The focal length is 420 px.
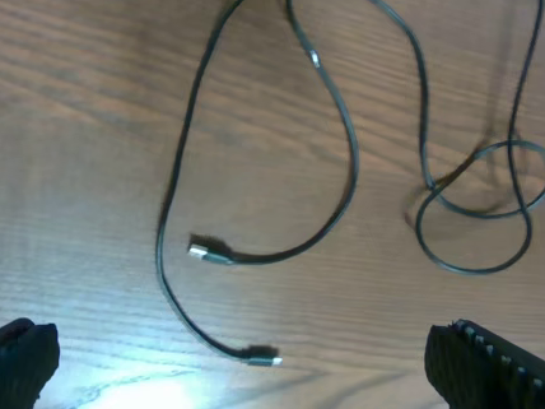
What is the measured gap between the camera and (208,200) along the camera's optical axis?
0.324 metres

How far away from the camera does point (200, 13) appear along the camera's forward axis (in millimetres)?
317

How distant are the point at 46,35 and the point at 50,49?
0.010 metres

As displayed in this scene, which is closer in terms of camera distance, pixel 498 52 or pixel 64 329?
pixel 64 329

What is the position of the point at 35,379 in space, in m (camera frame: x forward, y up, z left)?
(0.089, -0.039, 0.053)

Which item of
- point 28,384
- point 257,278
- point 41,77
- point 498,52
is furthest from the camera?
point 498,52

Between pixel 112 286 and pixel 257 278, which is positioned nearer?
pixel 112 286

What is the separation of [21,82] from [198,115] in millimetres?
127

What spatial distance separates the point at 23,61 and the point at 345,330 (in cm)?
33.2

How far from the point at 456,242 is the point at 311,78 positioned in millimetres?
209

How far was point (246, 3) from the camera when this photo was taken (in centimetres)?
32.8

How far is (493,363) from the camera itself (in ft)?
0.265

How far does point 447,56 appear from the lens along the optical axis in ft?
1.292

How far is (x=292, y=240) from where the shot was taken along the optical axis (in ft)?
1.145

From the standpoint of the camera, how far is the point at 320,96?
1.156 ft

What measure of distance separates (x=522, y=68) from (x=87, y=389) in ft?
1.605

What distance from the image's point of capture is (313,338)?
0.360 metres

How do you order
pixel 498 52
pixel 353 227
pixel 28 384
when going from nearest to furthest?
pixel 28 384 < pixel 353 227 < pixel 498 52

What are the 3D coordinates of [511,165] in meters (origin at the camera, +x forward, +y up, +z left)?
(0.419, 0.039, -0.234)

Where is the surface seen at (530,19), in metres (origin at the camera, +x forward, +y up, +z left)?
(0.425, 0.185, -0.257)

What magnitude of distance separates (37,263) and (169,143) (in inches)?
5.08

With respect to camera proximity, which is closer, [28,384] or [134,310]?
[28,384]

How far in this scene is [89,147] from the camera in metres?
0.294
